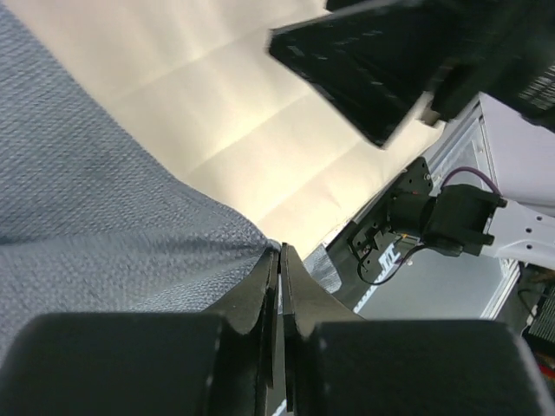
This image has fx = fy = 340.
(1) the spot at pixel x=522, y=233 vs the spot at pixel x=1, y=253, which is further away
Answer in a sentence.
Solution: Of the spot at pixel x=522, y=233 and the spot at pixel x=1, y=253, the one farther from the camera is the spot at pixel x=522, y=233.
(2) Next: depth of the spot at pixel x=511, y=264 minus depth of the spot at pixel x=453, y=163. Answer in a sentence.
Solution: The front-to-back separation from the spot at pixel x=453, y=163 back to the spot at pixel x=511, y=264 is 24.9 cm.
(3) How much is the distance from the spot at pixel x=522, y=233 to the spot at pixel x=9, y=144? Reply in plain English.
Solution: Straight-line distance, the spot at pixel x=522, y=233 to the spot at pixel x=9, y=144: 44.6 cm.
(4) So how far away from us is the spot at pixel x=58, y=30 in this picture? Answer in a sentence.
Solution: The camera sees the spot at pixel x=58, y=30 at a depth of 18.0 cm.
